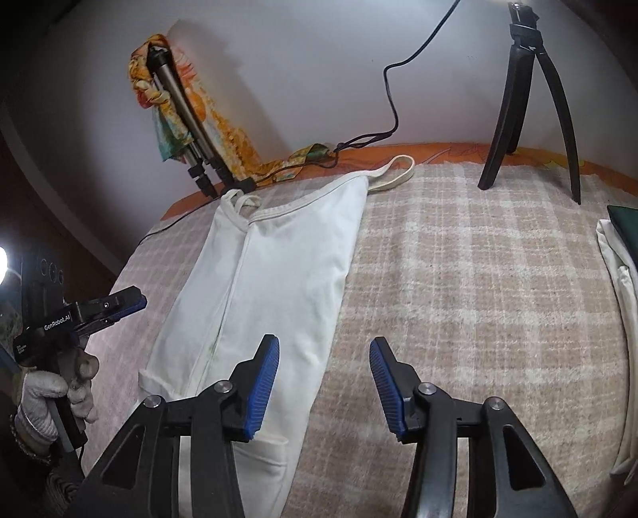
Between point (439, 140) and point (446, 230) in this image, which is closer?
point (446, 230)

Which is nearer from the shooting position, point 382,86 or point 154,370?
point 154,370

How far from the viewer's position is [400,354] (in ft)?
0.457

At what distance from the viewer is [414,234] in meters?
0.184

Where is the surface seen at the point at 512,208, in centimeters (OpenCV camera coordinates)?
(16.6, -5.6, 15.9)

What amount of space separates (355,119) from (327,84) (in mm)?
63

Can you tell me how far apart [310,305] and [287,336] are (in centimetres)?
2.9

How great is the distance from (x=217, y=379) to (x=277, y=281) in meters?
0.096

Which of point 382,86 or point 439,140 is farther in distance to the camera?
point 439,140

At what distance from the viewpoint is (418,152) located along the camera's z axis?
26.6 cm

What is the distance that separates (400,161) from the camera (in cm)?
25.1

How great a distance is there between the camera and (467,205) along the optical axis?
17.9cm

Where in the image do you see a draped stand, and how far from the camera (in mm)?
(188, 132), 296 mm

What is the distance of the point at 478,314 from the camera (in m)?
0.132

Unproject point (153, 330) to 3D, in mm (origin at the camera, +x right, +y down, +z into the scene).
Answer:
(-210, 73, 245)

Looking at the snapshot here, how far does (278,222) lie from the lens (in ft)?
0.765

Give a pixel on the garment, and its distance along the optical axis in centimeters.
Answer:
(279, 279), 20.1 centimeters

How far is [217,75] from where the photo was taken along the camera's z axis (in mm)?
253

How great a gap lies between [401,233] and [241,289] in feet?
0.476

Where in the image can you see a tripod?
(522, 99)
